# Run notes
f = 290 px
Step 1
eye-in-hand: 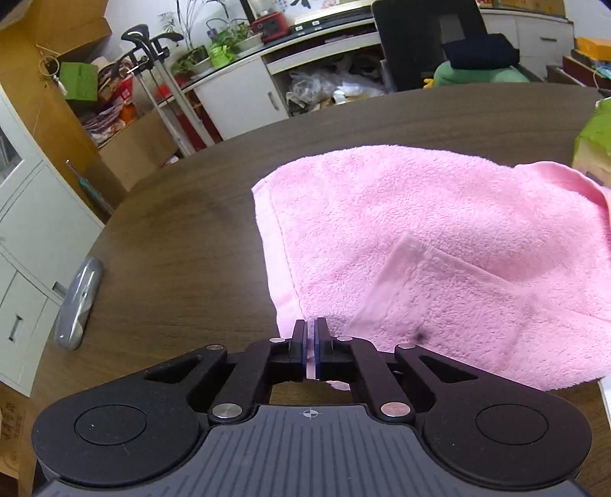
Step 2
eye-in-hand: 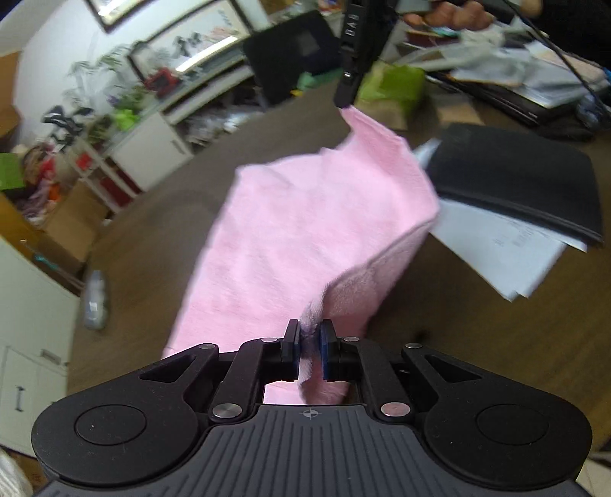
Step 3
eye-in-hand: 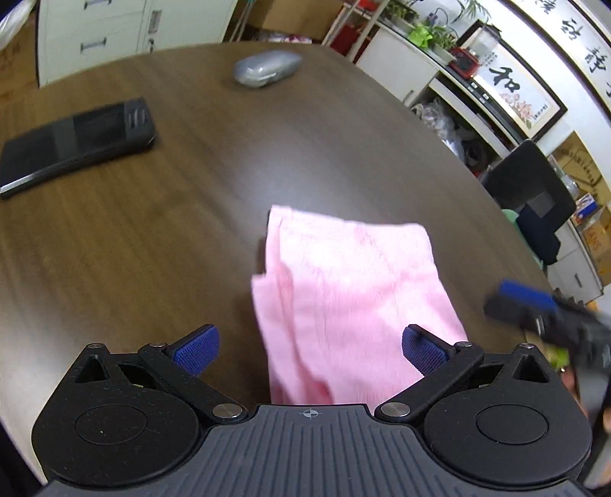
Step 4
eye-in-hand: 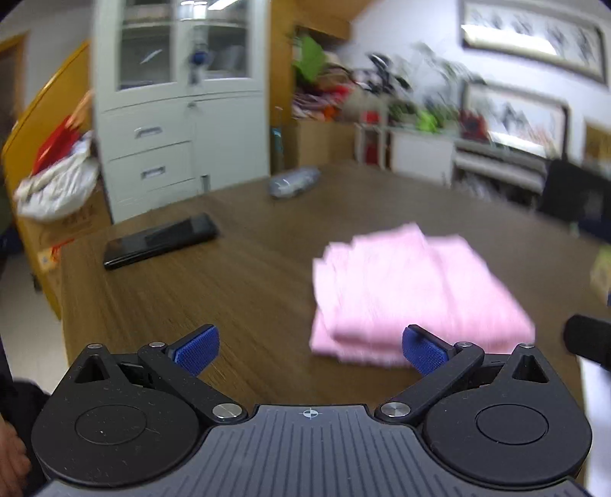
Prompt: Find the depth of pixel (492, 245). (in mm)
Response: 348 millimetres.

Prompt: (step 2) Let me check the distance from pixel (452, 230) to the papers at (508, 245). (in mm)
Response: 57 millimetres.

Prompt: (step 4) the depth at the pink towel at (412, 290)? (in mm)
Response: 214 millimetres.

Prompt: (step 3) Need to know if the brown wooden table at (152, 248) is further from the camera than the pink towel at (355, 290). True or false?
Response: False.

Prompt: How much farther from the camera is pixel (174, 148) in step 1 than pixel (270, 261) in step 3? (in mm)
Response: 1208 millimetres.

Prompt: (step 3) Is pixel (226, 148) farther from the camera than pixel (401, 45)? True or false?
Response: False.

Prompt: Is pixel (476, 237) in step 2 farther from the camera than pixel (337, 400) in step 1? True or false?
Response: True.

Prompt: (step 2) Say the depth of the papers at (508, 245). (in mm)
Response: 214 millimetres.

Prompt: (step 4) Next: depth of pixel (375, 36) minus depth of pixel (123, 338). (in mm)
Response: 1562 millimetres.

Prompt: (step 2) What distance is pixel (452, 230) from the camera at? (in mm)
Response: 248 millimetres.

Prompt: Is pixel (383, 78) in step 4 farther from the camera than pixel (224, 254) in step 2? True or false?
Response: True.

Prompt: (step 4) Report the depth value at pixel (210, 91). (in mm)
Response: 1010 millimetres.

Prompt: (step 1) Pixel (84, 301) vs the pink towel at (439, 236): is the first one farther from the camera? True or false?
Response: True.

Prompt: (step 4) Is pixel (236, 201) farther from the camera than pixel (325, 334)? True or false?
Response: True.

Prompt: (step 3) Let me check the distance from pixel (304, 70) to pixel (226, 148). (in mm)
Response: 277 millimetres.

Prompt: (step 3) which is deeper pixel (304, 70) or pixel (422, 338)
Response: Pixel (304, 70).

